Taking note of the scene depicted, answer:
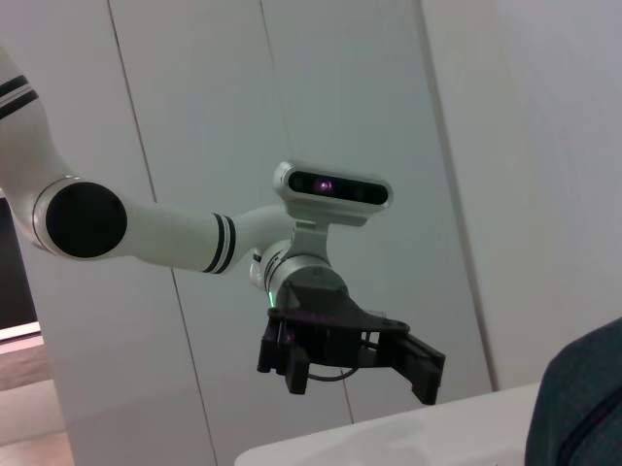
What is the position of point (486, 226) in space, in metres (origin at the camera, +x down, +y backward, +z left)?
(-0.018, -1.293, -0.369)

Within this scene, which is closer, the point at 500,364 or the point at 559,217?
the point at 559,217

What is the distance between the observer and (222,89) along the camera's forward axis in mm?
1471

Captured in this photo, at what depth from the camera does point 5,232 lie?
99.06 inches

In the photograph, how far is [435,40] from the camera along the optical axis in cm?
134.1

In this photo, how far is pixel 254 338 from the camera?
1529 mm

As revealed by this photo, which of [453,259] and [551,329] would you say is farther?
[453,259]

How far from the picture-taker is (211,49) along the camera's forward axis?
4.797ft

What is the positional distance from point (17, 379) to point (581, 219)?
9.844ft

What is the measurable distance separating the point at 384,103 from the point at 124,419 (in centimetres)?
105.9

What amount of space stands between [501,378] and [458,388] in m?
0.12

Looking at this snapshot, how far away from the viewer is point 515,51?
97.9 centimetres

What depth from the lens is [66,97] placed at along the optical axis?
4.853ft

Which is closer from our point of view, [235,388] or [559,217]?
[559,217]

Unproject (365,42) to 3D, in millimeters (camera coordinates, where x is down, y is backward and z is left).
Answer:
(-471, -1443, -118)

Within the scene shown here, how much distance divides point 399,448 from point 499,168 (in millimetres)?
669

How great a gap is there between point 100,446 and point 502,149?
125.3 centimetres

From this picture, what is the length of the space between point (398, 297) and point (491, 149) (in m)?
0.49

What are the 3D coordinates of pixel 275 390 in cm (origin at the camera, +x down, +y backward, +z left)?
(40.8, -154.1, 11.0)

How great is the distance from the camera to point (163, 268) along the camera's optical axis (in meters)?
1.53

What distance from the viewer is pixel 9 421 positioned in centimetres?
288.3
